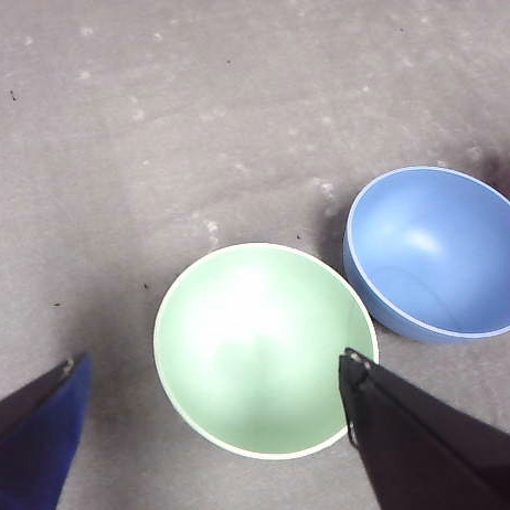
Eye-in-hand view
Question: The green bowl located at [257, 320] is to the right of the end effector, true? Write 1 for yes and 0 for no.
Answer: 1

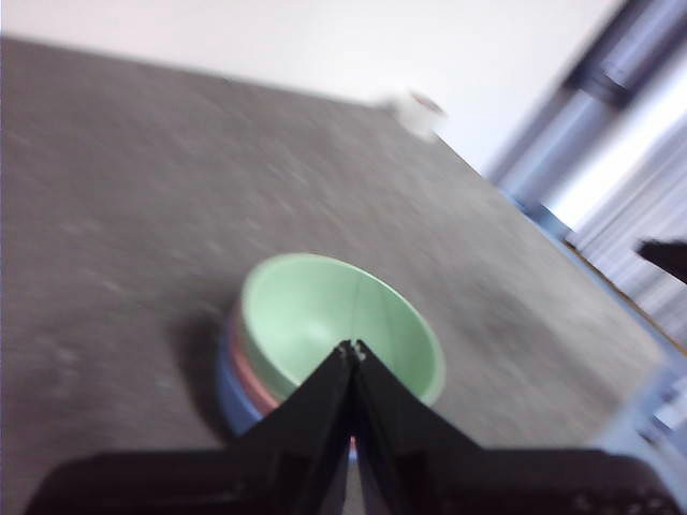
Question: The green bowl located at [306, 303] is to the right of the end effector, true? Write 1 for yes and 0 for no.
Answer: 0

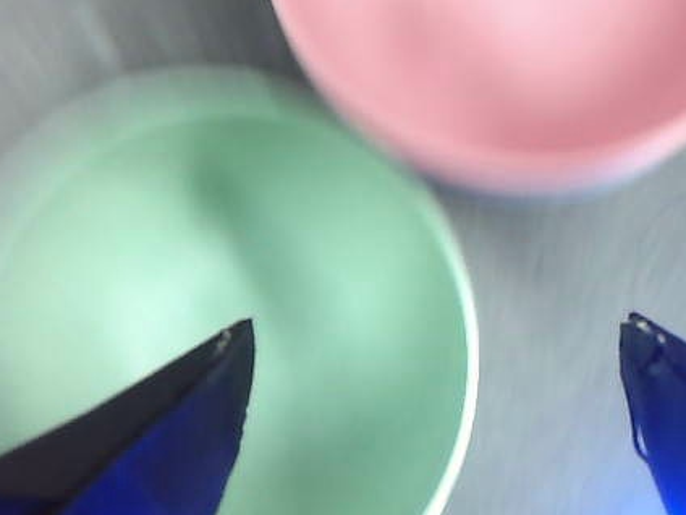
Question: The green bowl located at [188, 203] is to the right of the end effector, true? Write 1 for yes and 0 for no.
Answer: 0

